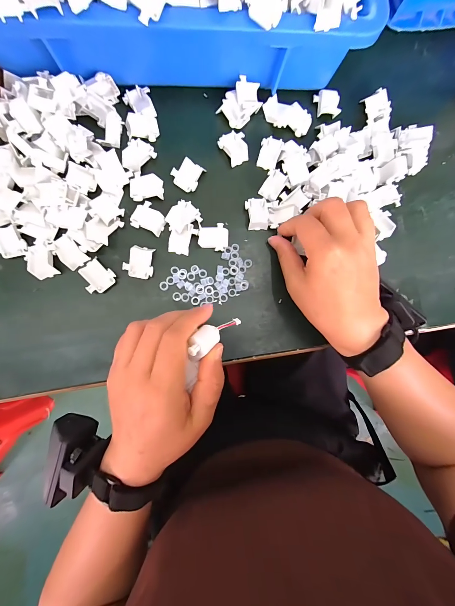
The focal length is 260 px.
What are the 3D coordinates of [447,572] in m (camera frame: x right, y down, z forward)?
(0.138, 0.169, 0.161)

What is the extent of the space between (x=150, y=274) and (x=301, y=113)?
246 millimetres

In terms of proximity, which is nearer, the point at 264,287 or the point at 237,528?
the point at 237,528

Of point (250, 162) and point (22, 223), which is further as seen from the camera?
point (250, 162)

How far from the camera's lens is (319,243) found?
0.21 m

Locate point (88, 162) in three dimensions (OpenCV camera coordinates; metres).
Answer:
(-0.141, -0.143, 0.261)

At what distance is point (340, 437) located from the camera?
371 mm

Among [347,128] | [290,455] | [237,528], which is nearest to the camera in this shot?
[237,528]

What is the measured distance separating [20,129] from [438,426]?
1.615 feet

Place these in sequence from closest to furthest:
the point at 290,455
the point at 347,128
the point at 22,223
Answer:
the point at 22,223 → the point at 347,128 → the point at 290,455

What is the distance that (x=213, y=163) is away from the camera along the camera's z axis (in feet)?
0.94

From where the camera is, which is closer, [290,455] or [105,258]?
[105,258]

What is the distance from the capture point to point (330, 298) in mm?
218

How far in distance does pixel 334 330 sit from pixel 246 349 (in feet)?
0.30

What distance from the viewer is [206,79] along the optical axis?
0.903 ft

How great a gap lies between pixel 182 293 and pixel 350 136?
0.26 m

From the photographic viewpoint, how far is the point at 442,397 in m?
0.25

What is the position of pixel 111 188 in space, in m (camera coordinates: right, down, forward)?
(-0.122, -0.120, 0.269)

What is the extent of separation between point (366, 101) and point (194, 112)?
194mm

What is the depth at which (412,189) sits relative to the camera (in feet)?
1.01

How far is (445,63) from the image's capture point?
1.070 feet

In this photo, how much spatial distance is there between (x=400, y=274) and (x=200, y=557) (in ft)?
1.09

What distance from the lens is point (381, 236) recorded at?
296 mm
